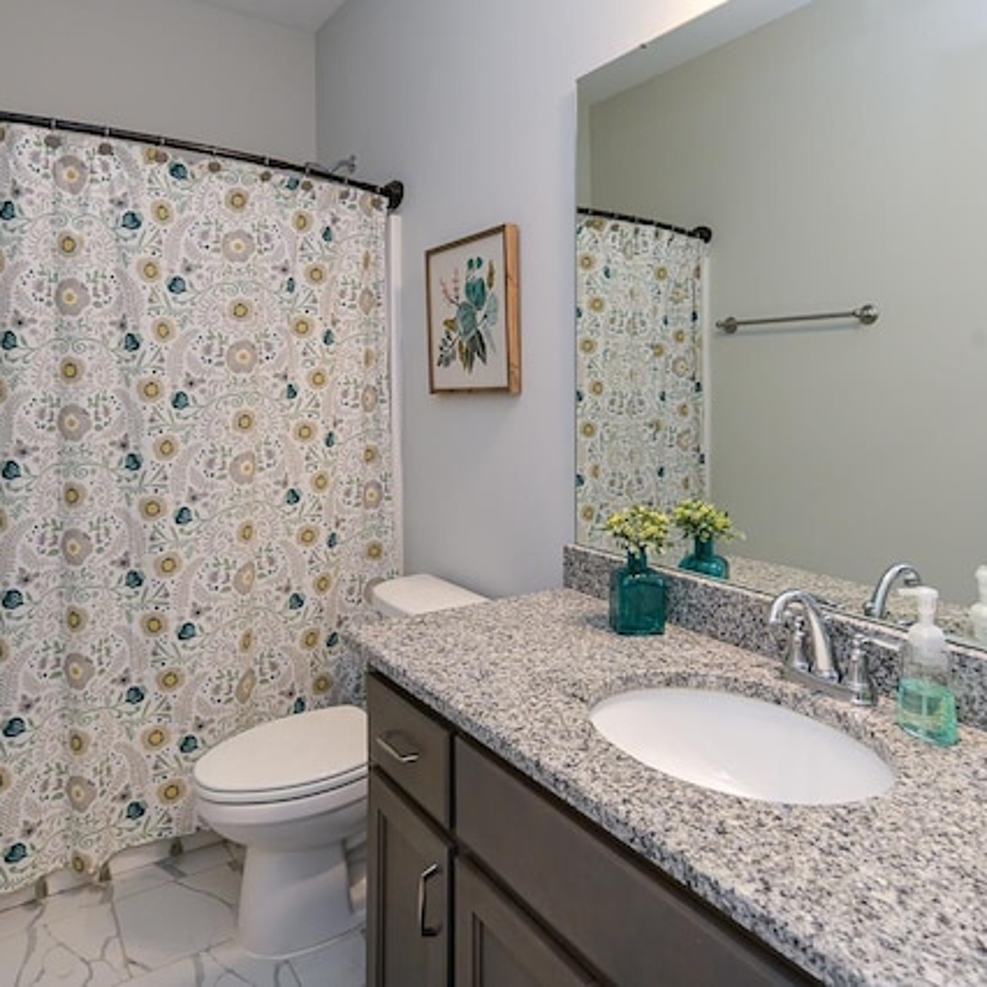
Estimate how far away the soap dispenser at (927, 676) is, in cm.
96.1
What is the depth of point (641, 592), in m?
1.38
